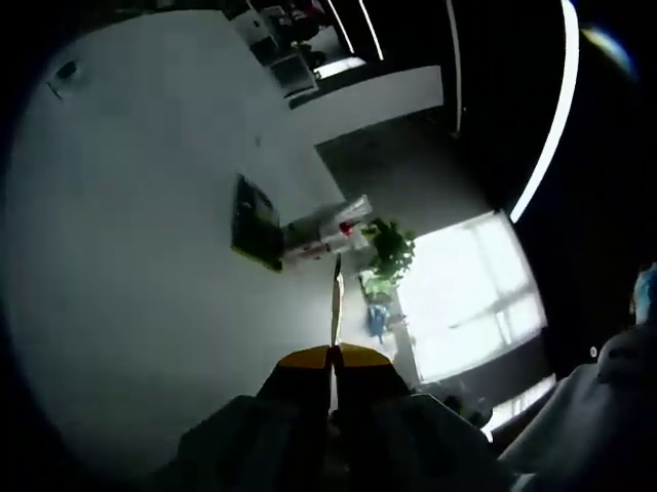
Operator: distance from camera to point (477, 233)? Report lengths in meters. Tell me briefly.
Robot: Close to 2.39m.
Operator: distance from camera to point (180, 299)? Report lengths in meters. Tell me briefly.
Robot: Close to 0.17m.
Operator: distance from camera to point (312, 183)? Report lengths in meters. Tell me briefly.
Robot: Close to 0.81m.
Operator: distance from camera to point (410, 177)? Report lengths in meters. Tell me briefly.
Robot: Close to 2.97m.
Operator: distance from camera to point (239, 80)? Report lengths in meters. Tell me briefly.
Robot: Close to 0.42m.
